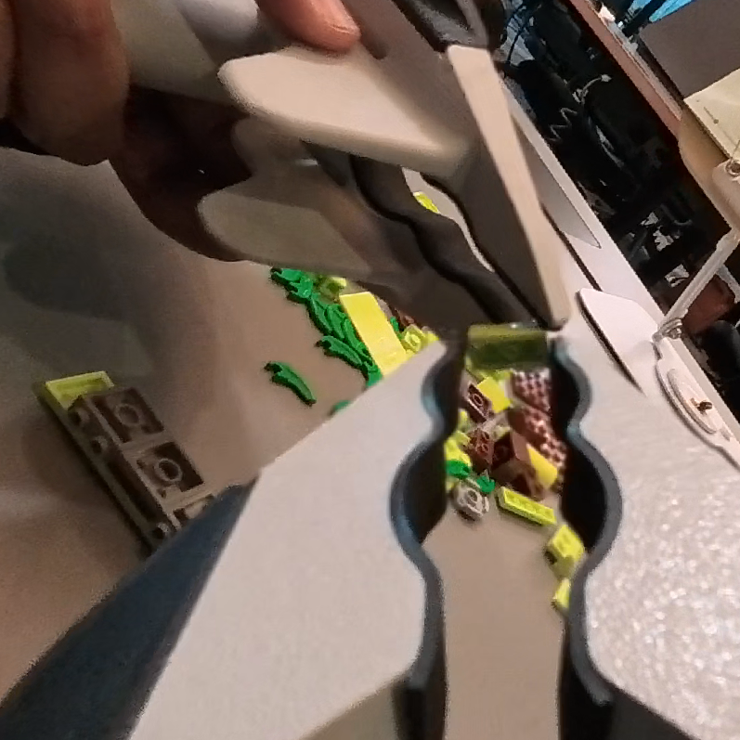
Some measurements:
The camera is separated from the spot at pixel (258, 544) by 8.9 centimetres.
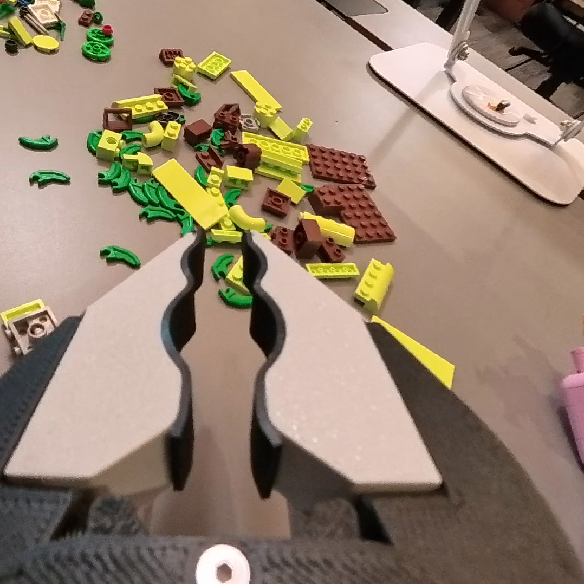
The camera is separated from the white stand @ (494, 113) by 44.7 centimetres.
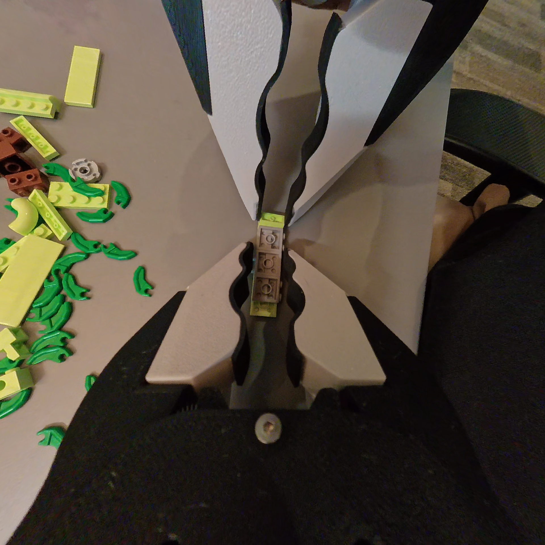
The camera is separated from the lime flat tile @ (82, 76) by 15.7 centimetres.
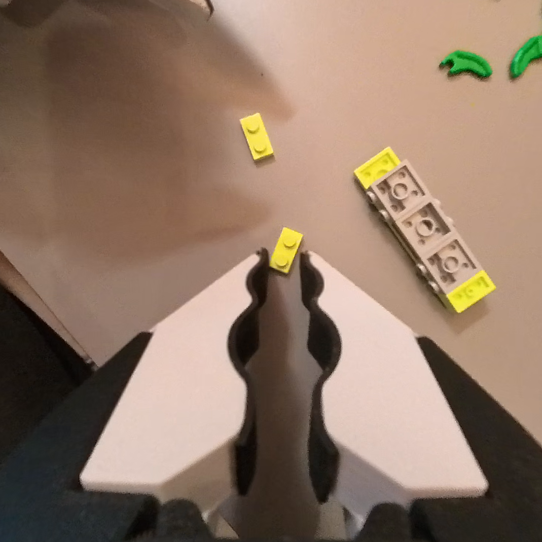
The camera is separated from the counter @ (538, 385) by 15.1 centimetres.
